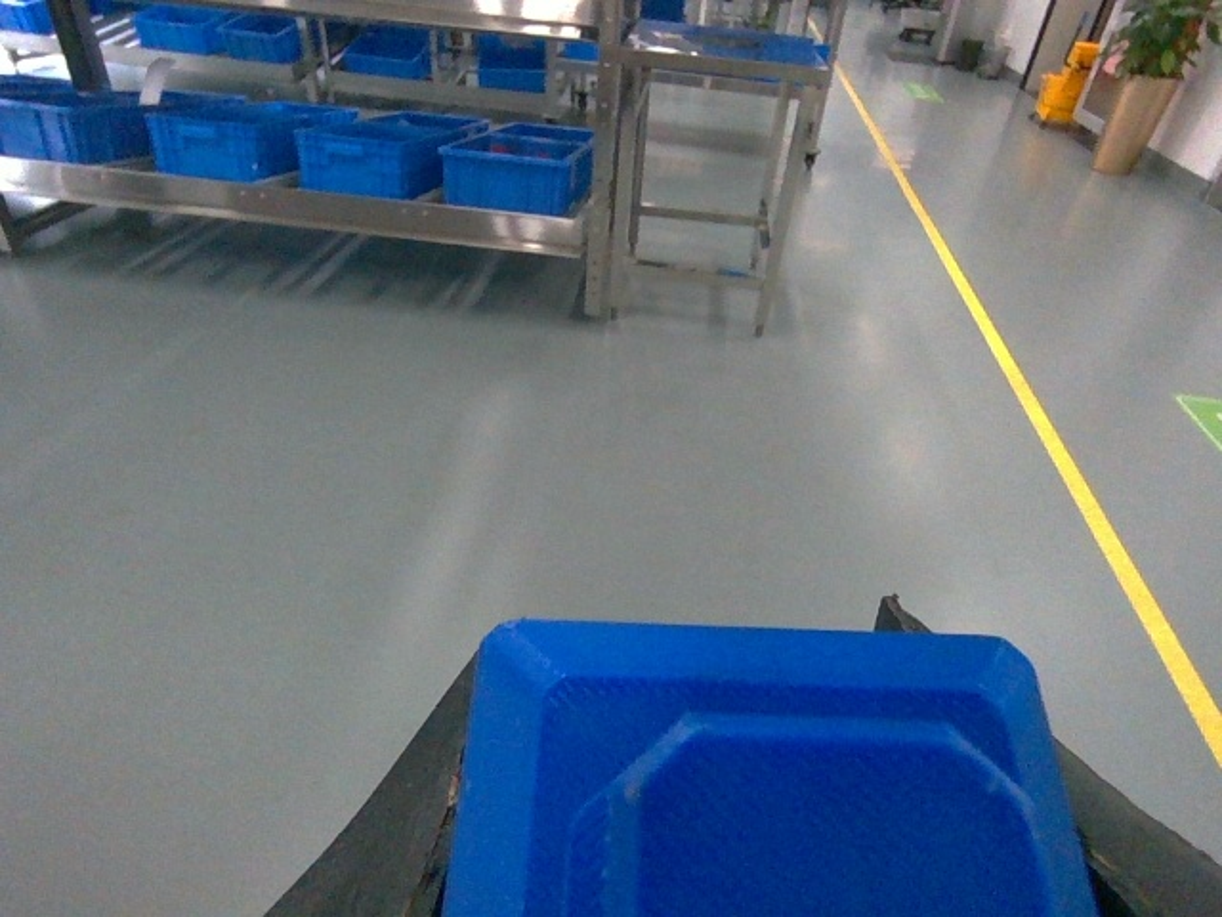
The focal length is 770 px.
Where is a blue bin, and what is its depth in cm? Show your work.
Pixel: (493, 170)
Opposite edges: (444, 166), (576, 180)
Apparent span = sqrt((576 - 444)^2 + (180 - 166)^2) = 133 px
True span ≈ 36.0 cm
Distance = focal length * true span / apparent span = 770 * 36.0 / 133 = 208.4 cm
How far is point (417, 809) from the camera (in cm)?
6.4
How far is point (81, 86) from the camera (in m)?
2.663
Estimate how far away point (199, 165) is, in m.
2.176
